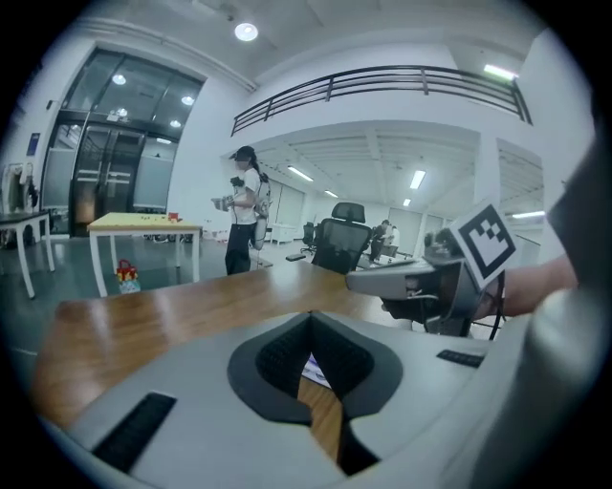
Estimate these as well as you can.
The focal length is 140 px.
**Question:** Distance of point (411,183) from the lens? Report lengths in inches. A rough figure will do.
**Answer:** Point (411,183) sits about 105 in away.

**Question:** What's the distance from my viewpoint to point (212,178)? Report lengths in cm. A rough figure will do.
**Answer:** 319 cm, roughly.

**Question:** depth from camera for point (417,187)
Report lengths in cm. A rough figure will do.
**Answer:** It's about 275 cm away.

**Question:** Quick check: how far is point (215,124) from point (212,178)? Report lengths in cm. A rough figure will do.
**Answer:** It comes to 143 cm.

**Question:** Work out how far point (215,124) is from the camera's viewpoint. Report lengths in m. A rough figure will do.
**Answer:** 2.68 m, roughly.

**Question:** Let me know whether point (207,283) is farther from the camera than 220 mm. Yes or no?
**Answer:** yes

